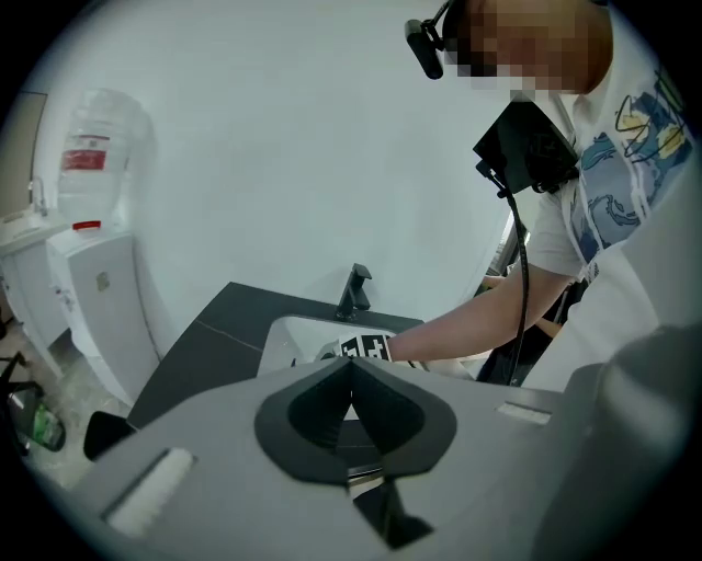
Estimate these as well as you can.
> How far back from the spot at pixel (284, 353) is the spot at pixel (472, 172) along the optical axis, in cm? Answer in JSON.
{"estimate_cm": 9.8}
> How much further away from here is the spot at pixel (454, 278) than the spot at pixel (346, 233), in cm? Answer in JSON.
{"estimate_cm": 16.4}
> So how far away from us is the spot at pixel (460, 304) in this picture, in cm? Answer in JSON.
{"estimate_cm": 75.4}
